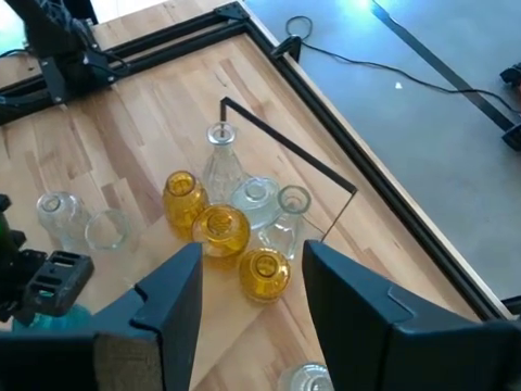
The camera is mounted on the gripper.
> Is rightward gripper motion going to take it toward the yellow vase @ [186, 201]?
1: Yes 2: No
2: No
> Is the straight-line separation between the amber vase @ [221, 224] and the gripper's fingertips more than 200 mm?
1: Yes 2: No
1: Yes
